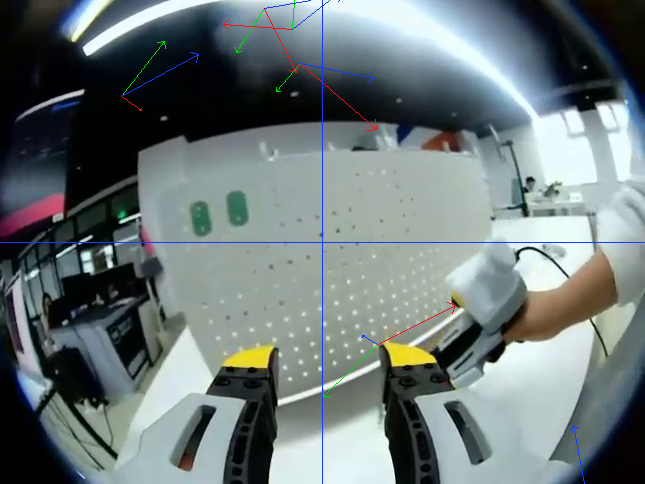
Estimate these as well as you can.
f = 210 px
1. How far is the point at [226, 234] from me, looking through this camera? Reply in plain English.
Its depth is about 26 centimeters.
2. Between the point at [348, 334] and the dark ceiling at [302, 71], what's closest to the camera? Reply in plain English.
The point at [348, 334] is closer.
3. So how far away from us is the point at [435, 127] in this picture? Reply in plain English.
Approximately 349 centimeters.
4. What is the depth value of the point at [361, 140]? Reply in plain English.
310 centimeters from the camera.
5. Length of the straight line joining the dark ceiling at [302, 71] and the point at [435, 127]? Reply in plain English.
Roughly 315 centimeters.
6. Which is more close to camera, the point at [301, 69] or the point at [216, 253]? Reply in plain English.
The point at [216, 253] is nearer the lens.
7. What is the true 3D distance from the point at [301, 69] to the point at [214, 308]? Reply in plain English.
Straight line: 238 centimeters.
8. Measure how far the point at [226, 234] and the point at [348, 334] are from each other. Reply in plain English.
Roughly 24 centimeters.
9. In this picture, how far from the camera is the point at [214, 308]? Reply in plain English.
Looks like 25 centimeters.
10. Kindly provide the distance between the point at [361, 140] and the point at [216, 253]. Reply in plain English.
My estimate is 339 centimeters.
